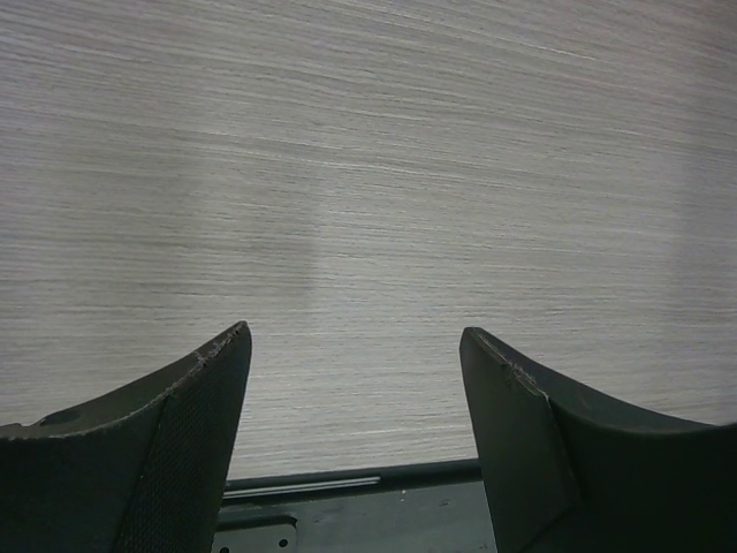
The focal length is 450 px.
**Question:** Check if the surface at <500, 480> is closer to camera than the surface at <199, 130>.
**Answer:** yep

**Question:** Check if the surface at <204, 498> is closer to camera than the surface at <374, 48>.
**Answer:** yep

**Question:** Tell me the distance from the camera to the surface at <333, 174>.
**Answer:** 306 millimeters

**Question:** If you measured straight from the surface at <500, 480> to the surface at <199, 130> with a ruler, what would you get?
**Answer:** 258 millimeters

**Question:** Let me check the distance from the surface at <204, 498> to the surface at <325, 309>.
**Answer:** 214 millimeters

